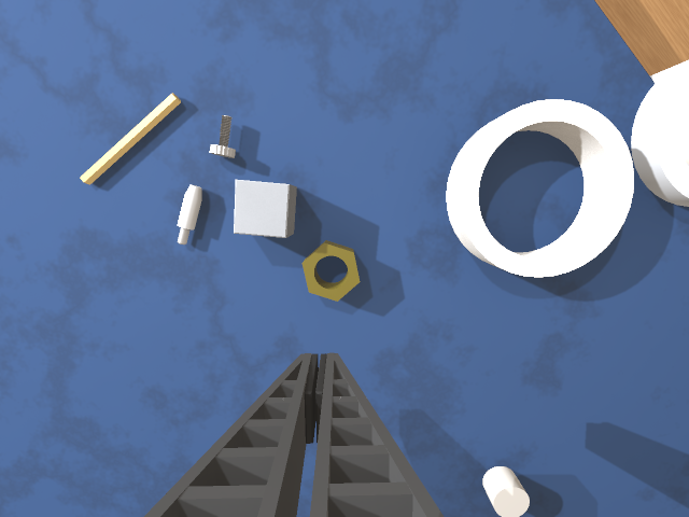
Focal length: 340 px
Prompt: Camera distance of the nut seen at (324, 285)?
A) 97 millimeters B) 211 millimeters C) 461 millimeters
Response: B

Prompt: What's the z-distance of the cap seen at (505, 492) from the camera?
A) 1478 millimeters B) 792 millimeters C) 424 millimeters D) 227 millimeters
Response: D

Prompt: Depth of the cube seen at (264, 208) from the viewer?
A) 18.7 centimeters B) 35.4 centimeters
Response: A

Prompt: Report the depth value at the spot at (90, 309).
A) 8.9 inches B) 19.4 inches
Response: A

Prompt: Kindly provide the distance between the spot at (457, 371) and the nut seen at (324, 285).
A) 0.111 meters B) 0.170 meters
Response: A

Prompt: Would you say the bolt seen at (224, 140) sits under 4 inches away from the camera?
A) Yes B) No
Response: B

